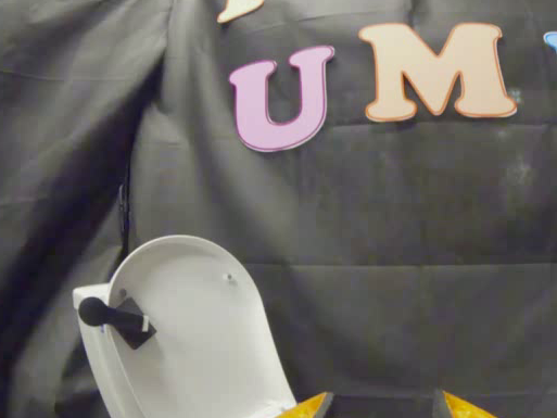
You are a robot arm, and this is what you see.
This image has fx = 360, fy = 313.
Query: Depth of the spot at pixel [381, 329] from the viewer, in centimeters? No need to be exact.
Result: The camera is 75cm from the spot at pixel [381, 329].
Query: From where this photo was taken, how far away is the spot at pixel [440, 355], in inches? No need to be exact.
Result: Its depth is about 27in.
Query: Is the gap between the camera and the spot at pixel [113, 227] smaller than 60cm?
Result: no
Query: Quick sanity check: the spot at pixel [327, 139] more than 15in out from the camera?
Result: yes
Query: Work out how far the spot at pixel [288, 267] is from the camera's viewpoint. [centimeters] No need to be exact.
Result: About 86cm from the camera.
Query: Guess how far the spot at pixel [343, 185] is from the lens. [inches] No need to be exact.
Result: About 32in from the camera.
